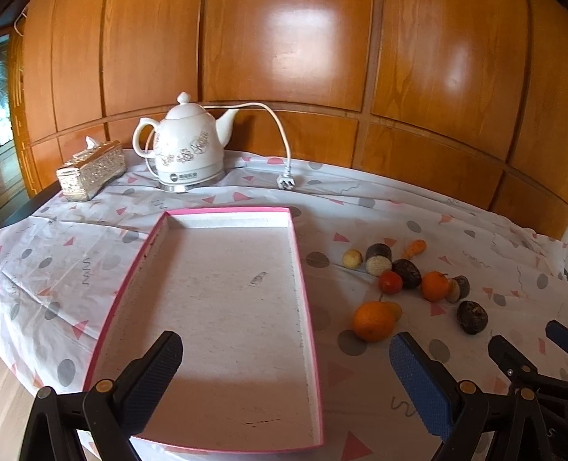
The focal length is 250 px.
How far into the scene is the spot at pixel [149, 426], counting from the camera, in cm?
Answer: 12.7 centimeters
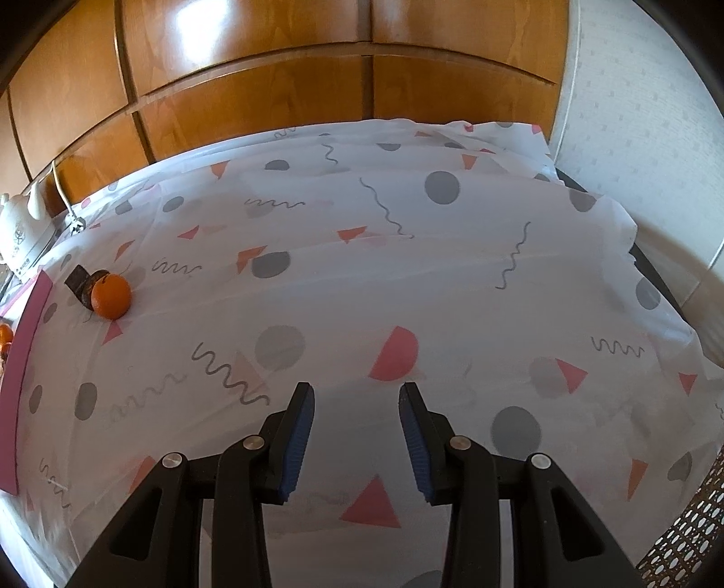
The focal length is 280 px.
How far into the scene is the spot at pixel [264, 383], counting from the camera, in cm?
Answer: 14.3 centimeters
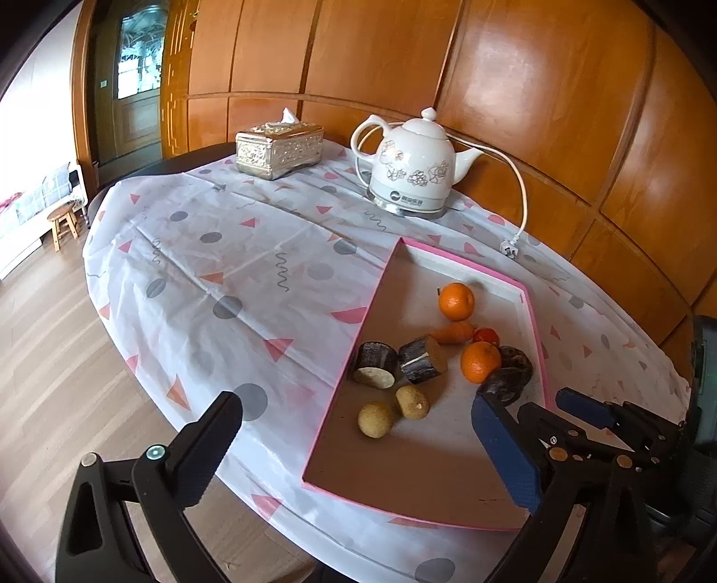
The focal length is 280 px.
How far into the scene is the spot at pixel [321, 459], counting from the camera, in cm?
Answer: 17.1 centimeters
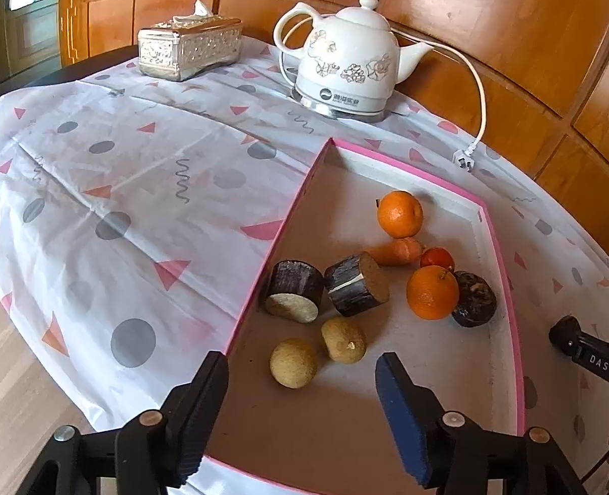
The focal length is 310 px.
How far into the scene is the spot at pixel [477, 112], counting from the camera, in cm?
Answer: 44.3 centimeters
